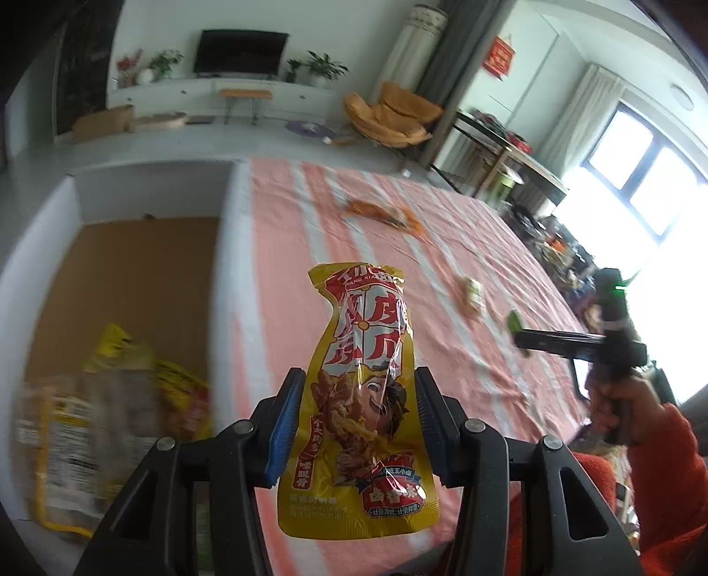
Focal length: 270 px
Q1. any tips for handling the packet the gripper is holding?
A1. grip it gently so the wrapper doesn't burst or get crushed.

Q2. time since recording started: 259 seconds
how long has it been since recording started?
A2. it's been 259 seconds since recording started.

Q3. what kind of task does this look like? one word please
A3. sorting

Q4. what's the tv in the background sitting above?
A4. a long white cabinet

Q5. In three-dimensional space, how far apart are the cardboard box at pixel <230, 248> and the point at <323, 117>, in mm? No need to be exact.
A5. 2818

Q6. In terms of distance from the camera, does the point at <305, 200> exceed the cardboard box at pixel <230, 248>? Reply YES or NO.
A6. YES

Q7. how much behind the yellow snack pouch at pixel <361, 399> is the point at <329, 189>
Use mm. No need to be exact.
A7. 430

